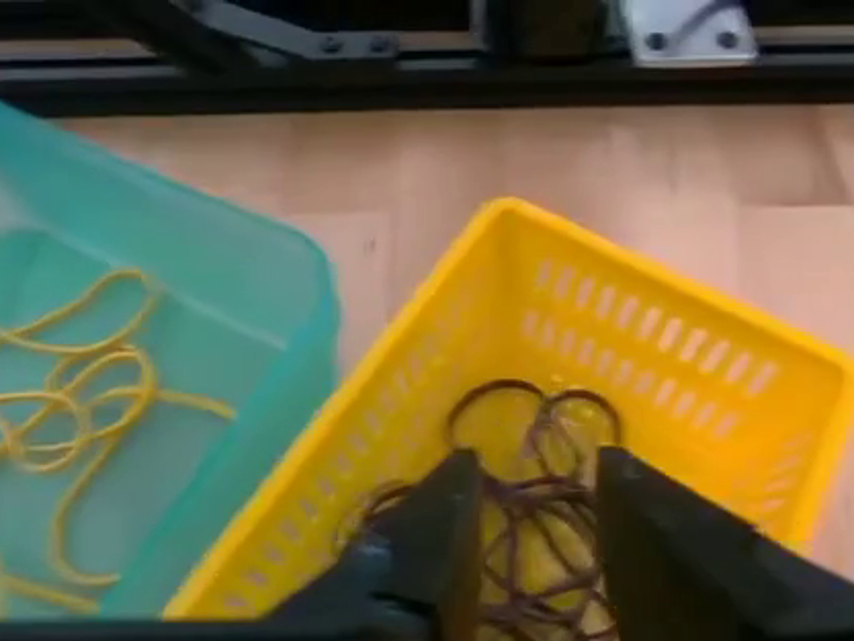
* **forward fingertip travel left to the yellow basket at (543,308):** 112 millimetres
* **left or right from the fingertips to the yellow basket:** right
